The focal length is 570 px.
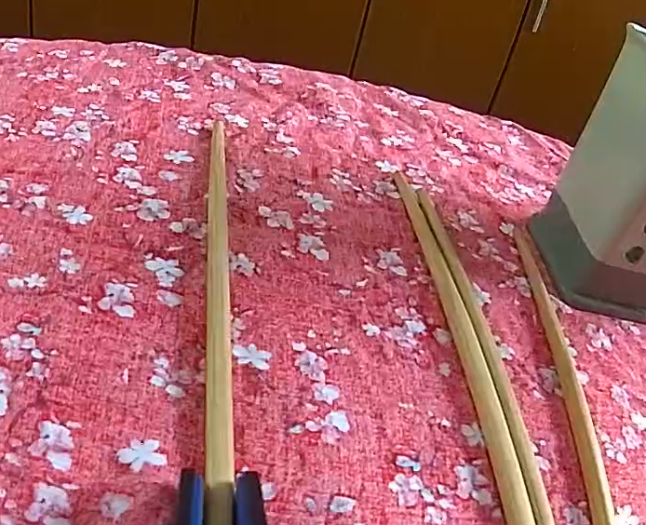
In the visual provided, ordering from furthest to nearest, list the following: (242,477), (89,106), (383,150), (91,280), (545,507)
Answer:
(383,150), (89,106), (91,280), (545,507), (242,477)

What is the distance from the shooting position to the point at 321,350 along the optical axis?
0.166m

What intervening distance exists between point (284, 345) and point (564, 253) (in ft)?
0.436

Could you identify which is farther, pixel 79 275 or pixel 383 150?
pixel 383 150

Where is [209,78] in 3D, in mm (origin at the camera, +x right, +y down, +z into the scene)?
(-54, -95, 280)

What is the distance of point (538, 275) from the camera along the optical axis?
220 mm

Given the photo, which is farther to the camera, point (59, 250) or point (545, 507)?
point (59, 250)

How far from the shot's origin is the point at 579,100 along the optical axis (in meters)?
1.425

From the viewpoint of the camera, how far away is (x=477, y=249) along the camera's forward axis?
0.229 metres

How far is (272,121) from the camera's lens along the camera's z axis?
26.0cm

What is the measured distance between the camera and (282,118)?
0.863 feet

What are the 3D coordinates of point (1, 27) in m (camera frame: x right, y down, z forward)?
(-0.721, -0.593, 1.126)

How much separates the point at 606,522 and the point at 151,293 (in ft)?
0.503

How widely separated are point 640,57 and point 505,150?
0.128 m

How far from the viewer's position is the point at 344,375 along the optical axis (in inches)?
6.35

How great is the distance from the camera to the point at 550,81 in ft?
4.545

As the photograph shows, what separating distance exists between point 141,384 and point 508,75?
1441mm

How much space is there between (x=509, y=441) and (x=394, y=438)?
3.5 centimetres

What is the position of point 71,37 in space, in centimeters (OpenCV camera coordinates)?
(-56.0, -55.2, 118.6)

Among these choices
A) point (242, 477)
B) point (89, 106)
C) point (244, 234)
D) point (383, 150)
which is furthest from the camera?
point (383, 150)

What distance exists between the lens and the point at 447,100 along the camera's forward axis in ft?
4.658

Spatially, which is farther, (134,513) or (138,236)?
(138,236)

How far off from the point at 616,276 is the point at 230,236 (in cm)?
15.5
